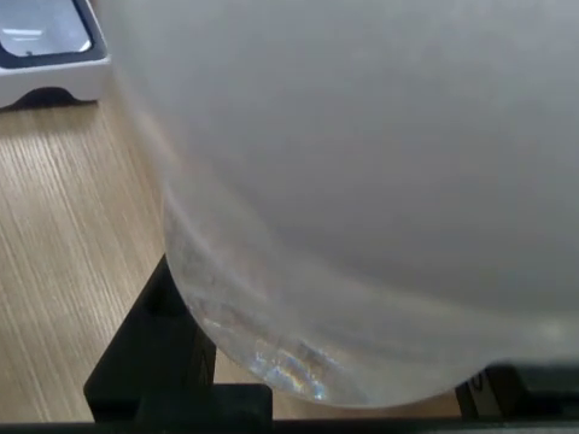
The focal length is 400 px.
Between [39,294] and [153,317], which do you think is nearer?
[153,317]

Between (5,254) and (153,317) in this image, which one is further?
(5,254)

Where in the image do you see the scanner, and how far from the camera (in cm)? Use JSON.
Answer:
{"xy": [21, 48], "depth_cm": 29.8}

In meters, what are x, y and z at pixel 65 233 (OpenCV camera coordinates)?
(-0.186, 0.013, 0.323)

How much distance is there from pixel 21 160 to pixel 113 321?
15.3 cm

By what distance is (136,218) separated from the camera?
368 mm

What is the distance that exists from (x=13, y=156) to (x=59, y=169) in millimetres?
34

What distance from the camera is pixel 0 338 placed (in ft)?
0.896

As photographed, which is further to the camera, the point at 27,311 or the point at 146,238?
the point at 146,238

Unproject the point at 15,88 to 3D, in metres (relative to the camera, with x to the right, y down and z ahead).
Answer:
(-0.220, -0.103, 0.311)

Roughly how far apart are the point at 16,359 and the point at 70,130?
0.198 m

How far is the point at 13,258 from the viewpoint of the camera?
0.293 m

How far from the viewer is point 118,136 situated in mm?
384

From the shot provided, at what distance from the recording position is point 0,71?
0.292 m

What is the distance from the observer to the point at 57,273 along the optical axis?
1.014 ft

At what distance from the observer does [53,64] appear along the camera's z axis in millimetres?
316

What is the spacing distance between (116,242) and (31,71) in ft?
0.501

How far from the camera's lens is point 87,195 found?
0.345m
